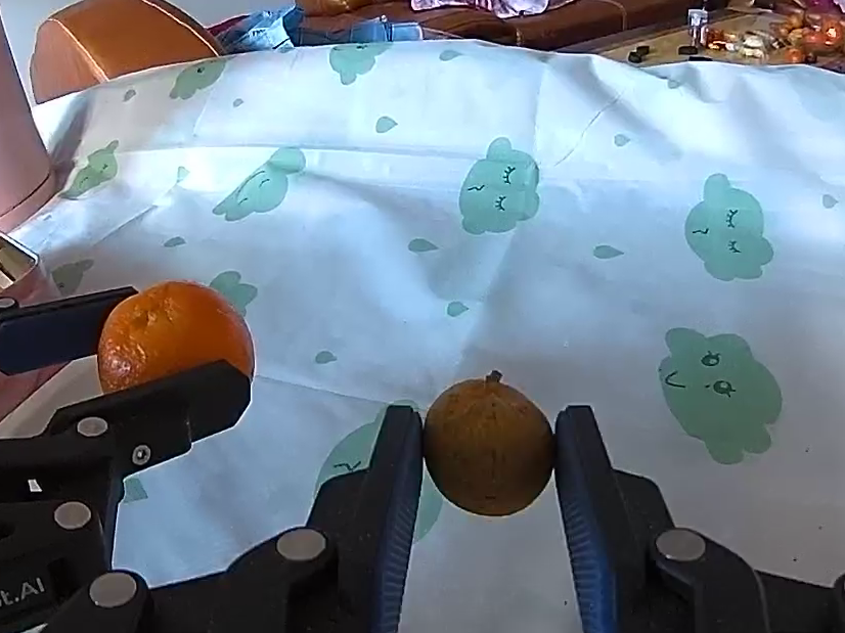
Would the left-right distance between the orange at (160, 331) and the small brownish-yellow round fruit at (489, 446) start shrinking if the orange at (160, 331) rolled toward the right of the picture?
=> Yes.
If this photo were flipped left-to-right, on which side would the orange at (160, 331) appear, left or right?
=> Right.
